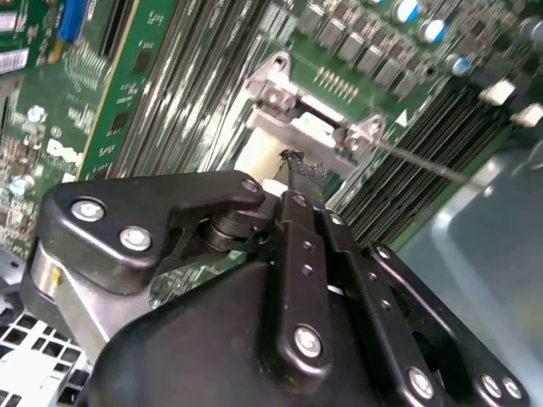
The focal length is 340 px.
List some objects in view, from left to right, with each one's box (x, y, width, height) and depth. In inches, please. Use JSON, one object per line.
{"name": "green motherboard", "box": [0, 0, 540, 258], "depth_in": 6.1}
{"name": "cylindrical capacitor", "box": [8, 175, 27, 22], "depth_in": 7.1}
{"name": "black memory slot", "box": [99, 0, 34, 60], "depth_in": 5.4}
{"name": "metal lever rod", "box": [370, 137, 122, 59], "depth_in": 7.0}
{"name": "gray metal panel", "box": [400, 149, 143, 257], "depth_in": 6.2}
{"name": "cylindrical capacitor", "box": [419, 20, 27, 24], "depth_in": 5.4}
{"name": "cylindrical capacitor", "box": [446, 54, 25, 22], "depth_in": 5.7}

